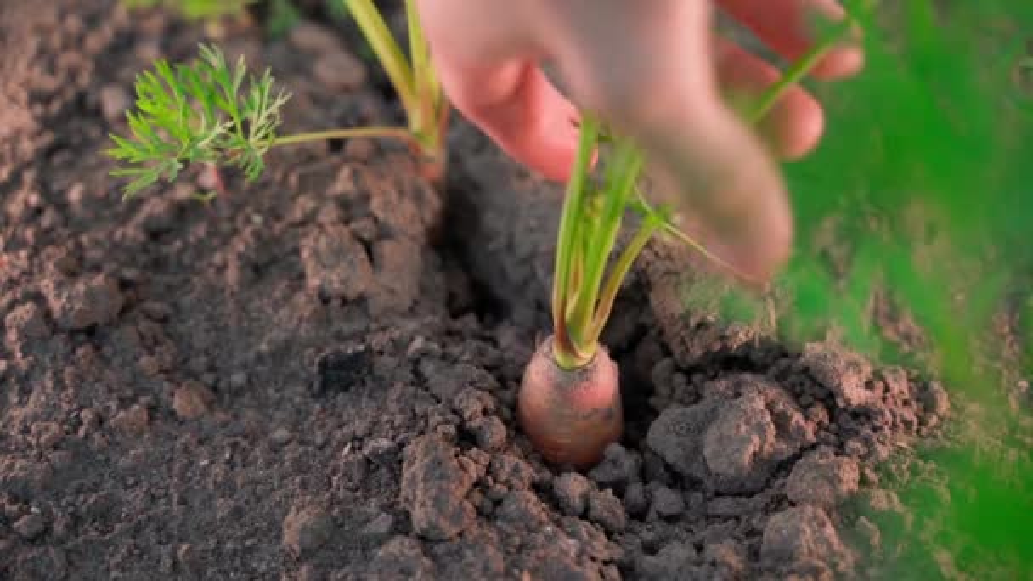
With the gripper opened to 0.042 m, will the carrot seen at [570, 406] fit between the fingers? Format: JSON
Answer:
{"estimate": true}
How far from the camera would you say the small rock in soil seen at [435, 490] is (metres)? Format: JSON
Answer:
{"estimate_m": 0.482}
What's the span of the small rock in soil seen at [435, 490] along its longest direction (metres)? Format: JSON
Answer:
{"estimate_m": 0.029}
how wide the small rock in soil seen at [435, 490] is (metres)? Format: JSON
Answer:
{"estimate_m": 0.021}
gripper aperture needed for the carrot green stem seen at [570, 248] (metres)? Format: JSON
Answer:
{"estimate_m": 0.006}
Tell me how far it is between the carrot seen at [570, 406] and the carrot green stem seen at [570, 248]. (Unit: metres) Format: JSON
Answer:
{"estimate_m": 0.053}
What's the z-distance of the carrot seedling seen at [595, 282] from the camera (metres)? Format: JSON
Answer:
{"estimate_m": 0.484}
